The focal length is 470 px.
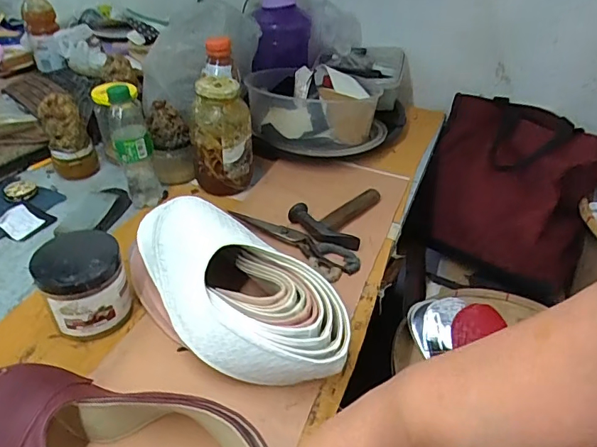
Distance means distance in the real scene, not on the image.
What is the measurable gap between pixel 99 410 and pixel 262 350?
0.156 metres

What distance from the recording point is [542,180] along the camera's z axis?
2.873 feet

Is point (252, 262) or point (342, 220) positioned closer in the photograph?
point (252, 262)

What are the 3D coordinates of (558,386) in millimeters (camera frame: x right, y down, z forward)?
(104, 65, 190)

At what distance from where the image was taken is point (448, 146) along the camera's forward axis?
1.025 meters

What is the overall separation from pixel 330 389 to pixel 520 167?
0.603m

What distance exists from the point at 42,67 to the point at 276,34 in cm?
58.2

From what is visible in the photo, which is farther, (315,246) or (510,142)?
(510,142)

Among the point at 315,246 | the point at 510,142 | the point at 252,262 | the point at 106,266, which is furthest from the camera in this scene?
the point at 510,142

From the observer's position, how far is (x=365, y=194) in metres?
0.767

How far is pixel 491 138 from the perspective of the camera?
998 mm

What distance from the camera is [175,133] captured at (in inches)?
29.05

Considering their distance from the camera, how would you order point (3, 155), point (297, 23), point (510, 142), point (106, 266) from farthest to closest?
point (510, 142) > point (297, 23) > point (3, 155) > point (106, 266)

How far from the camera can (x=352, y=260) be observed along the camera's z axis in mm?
654

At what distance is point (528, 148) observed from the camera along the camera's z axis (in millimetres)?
966

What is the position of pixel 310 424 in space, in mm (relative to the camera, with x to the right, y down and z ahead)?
(12, 202, 476)

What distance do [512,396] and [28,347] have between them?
1.710 feet

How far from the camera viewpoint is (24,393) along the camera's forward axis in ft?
1.396

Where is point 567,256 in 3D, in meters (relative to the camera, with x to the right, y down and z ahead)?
(0.504, 0.062, 0.889)

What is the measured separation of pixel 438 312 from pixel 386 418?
0.587 m

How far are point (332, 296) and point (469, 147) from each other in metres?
0.647

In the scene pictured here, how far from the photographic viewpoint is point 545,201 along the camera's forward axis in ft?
2.832

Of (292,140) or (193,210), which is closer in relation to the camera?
(193,210)
